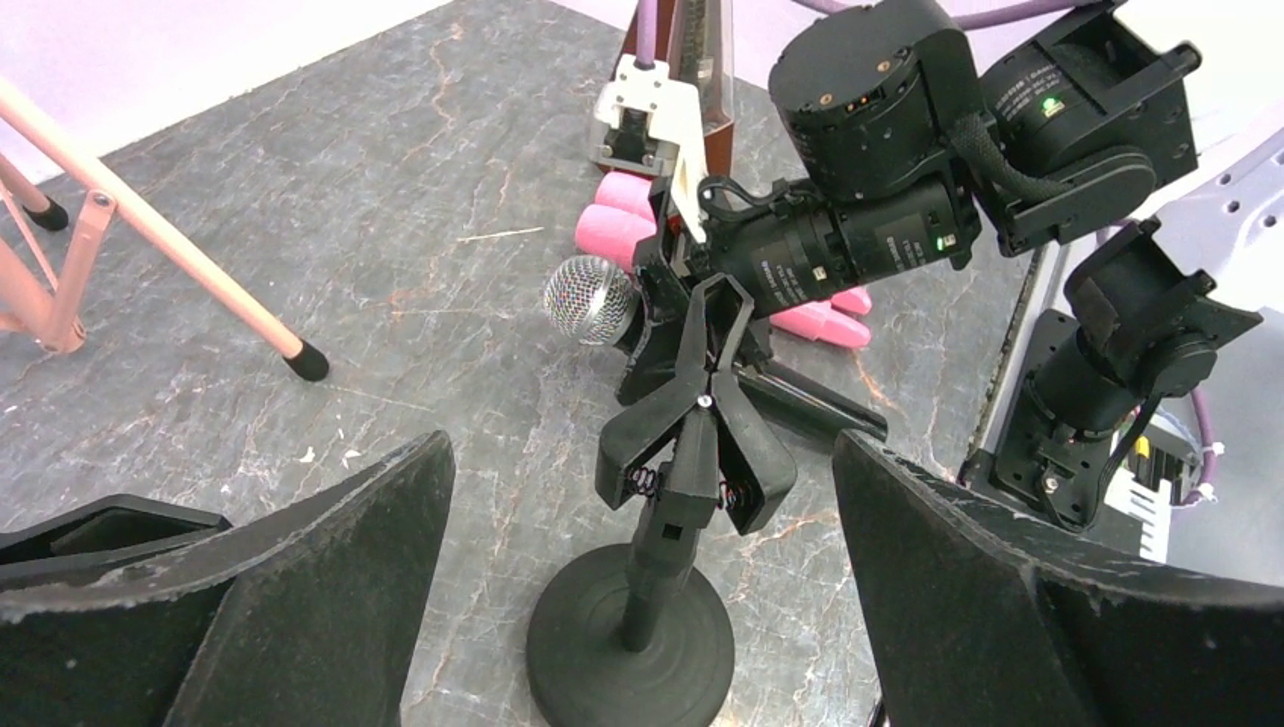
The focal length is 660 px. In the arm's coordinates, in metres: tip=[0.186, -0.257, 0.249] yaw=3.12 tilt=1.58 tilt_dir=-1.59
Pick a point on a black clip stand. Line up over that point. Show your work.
Black clip stand: pixel (630, 642)
Where the gripper would land: (636, 491)
Error right in the image ≈ 0.014 m
Error up in the image ≈ 0.021 m (as if seen from straight overhead; perspective puts the point's pixel below the landing spot)
Image right, in the arm's axes = (cos(yaw), sin(yaw)) = (cos(3.12), sin(3.12)) = (-1.000, 0.022)
Image up, in the arm's axes = (-sin(yaw), cos(yaw)) = (-0.022, -1.000)
Move = error right × image right + error up × image up = 0.014 × (-1.000, 0.022) + 0.021 × (-0.022, -1.000) = (-0.014, -0.021) m
Goal = tip + move = (0.186, -0.257) + (-0.014, -0.021) = (0.172, -0.278) m
Distance to move = √((-0.014)² + (-0.021)²) = 0.025 m
Already lined up (within 0.02 m)? 0.025 ≥ 0.02, so no
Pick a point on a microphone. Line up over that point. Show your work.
Microphone: pixel (595, 306)
Where the gripper would land: (636, 491)
Error right in the image ≈ -0.015 m
Error up in the image ≈ 0.167 m
Image right, in the arm's axes = (cos(yaw), sin(yaw)) = (cos(3.12), sin(3.12)) = (-1.000, 0.022)
Image up, in the arm's axes = (-sin(yaw), cos(yaw)) = (-0.022, -1.000)
Move = error right × image right + error up × image up = -0.015 × (-1.000, 0.022) + 0.167 × (-0.022, -1.000) = (0.011, -0.167) m
Goal = tip + move = (0.186, -0.257) + (0.011, -0.167) = (0.197, -0.424) m
Distance to move = √(0.011² + (-0.167)²) = 0.167 m
Already lined up (within 0.02 m)? 0.167 ≥ 0.02, so no
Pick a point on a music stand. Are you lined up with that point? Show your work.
Music stand: pixel (41, 314)
Where the gripper would land: (636, 491)
Error right in the image ≈ -0.330 m
Error up in the image ≈ 0.181 m
Image right, in the arm's axes = (cos(yaw), sin(yaw)) = (cos(3.12), sin(3.12)) = (-1.000, 0.022)
Image up, in the arm's axes = (-sin(yaw), cos(yaw)) = (-0.022, -1.000)
Move = error right × image right + error up × image up = -0.330 × (-1.000, 0.022) + 0.181 × (-0.022, -1.000) = (0.326, -0.188) m
Goal = tip + move = (0.186, -0.257) + (0.326, -0.188) = (0.512, -0.445) m
Distance to move = √(0.326² + (-0.188)²) = 0.376 m
Lined up (within 0.02 m)? 0.376 ≥ 0.02, so no
